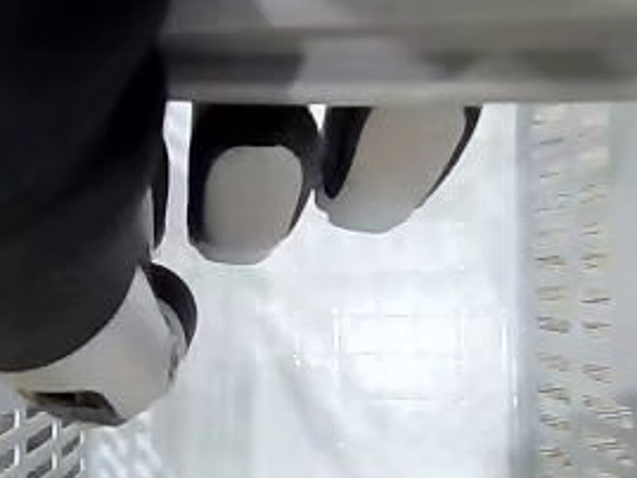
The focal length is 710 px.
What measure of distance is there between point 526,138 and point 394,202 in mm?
260

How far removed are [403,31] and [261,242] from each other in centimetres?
6.0

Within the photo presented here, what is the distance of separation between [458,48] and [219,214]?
0.052 m

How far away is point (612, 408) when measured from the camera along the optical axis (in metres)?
0.297

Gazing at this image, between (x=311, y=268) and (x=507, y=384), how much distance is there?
0.334 ft

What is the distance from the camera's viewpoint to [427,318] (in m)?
0.359

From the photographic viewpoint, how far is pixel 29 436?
0.251 meters

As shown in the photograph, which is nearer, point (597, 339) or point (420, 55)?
point (420, 55)

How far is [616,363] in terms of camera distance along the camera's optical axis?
0.961ft

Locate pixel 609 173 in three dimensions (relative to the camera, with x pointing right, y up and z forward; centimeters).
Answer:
(10.0, 2.3, 29.5)

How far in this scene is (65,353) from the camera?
0.254ft

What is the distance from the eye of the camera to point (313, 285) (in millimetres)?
353

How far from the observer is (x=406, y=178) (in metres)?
0.104

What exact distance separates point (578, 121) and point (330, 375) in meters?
0.148

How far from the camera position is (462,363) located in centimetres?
36.0

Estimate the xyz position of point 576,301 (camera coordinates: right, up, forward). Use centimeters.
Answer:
(9.8, -2.5, 32.1)

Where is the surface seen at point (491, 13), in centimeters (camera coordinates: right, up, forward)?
(1.2, 1.7, 6.0)

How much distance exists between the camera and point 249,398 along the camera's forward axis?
34.8 cm

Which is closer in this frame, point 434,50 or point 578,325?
point 434,50

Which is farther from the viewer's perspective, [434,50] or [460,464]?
[460,464]
